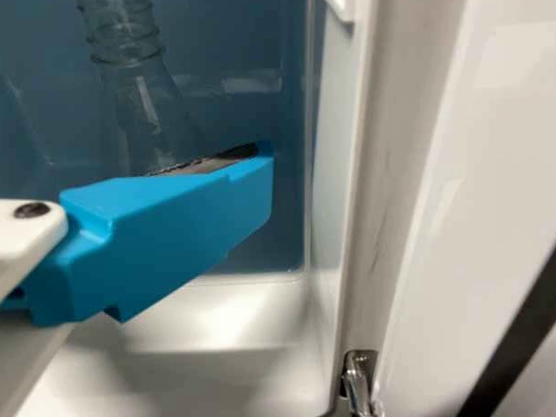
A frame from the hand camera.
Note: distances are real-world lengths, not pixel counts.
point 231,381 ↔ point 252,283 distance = 5 centimetres
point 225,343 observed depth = 20 centimetres
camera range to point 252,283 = 22 centimetres
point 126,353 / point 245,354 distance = 6 centimetres
